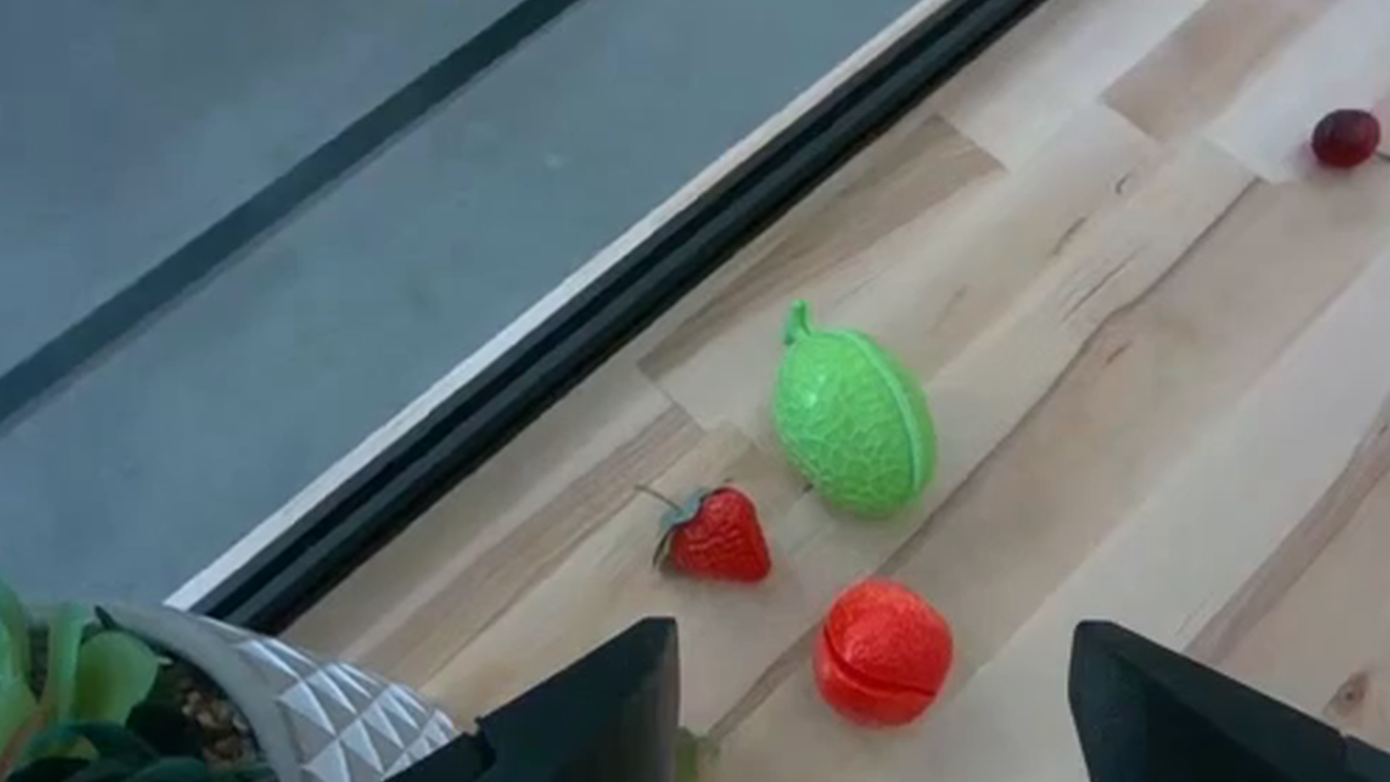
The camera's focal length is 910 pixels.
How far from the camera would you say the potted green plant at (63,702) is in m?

0.167 m.

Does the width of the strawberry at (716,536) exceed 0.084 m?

No.

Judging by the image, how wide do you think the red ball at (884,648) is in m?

0.042 m.

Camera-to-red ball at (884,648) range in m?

0.274 m.

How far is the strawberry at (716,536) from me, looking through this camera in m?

0.302 m.

